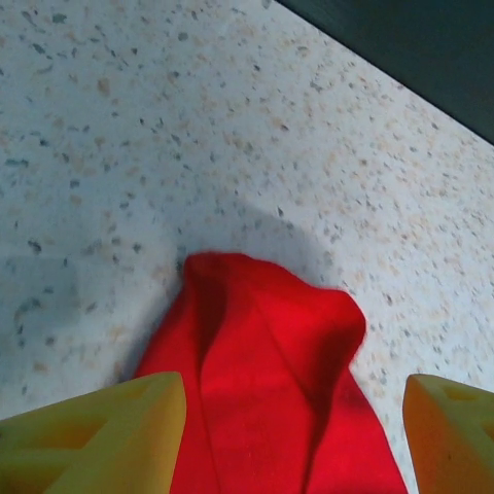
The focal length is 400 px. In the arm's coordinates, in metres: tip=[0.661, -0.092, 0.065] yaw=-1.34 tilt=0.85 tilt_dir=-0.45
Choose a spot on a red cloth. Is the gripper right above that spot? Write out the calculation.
Red cloth: pixel (261, 344)
Where the gripper would land: (219, 371)
Gap right in the picture ≈ 0.014 m
Gap up in the picture ≈ 0.007 m
Picture right, in the arm's axes = (cos(yaw), sin(yaw)) = (cos(-1.34), sin(-1.34)) = (0.229, -0.973)
Picture up, in the arm's axes = (-sin(yaw), cos(yaw)) = (0.973, 0.229)
Move = gap right × picture right + gap up × picture up = 0.014 × (0.229, -0.973) + 0.007 × (0.973, 0.229) = (0.010, -0.012) m
Goal = tip + move = (0.661, -0.092) + (0.010, -0.012) = (0.671, -0.104) m
Length of the move = √(0.010² + (-0.012)²) = 0.016 m
Lined up (within 0.02 m)? 0.016 < 0.02, so yes
